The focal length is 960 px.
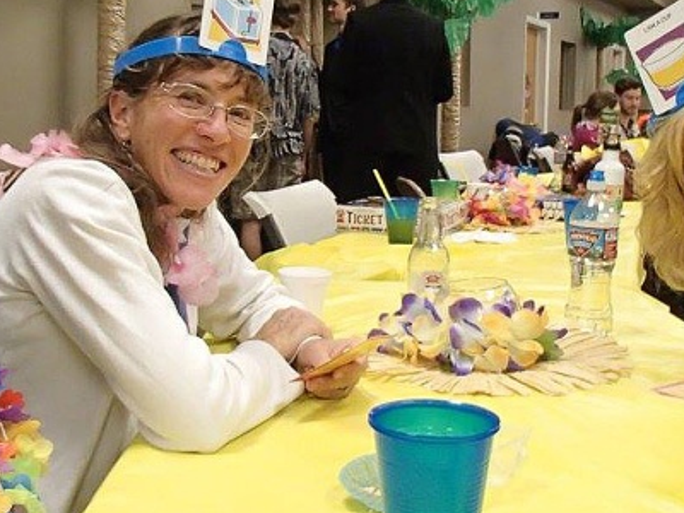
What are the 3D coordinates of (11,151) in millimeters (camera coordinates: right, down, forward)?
(-486, -154, 1381)

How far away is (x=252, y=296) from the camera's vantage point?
164cm

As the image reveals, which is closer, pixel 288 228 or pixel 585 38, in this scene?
pixel 288 228

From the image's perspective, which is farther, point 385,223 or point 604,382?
point 385,223

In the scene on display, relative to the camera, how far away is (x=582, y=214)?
185 centimetres

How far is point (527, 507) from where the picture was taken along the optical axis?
3.21ft

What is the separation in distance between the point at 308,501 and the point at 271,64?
3565 millimetres

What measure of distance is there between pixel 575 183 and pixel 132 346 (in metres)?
2.96

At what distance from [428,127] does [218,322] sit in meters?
3.11

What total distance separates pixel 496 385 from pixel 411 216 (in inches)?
54.6

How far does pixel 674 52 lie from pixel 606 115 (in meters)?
2.21

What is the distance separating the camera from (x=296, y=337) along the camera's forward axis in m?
1.45

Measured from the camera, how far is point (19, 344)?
1.26 meters

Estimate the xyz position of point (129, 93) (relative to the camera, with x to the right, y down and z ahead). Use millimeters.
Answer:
(-336, -258, 1486)

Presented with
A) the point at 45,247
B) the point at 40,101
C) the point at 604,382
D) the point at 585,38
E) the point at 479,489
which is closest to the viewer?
the point at 479,489

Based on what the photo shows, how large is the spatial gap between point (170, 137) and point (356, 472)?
667mm

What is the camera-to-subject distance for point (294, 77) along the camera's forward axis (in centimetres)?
452

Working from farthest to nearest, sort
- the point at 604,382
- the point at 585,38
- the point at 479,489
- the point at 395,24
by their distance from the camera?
the point at 585,38
the point at 395,24
the point at 604,382
the point at 479,489

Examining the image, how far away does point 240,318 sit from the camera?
5.36 ft

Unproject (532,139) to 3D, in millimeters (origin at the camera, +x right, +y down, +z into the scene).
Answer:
(1744, -1077, 8796)

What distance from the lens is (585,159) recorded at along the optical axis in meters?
3.72

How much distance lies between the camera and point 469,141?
28.4ft

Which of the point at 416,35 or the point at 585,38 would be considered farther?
the point at 585,38
